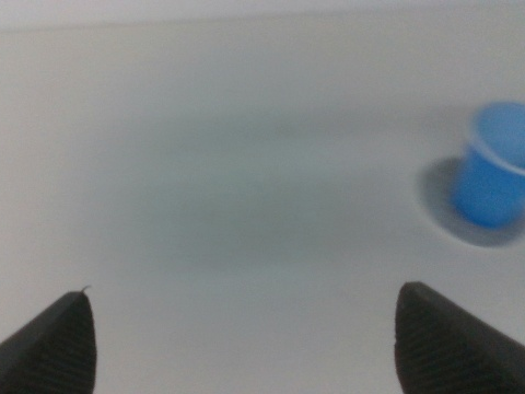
How far past the fingertips, in the pointing direction, is the cup (inches)? Return JSON. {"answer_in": 9.7}
Side of the cup with respect to the end effector: left or right? Return JSON. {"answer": "right"}
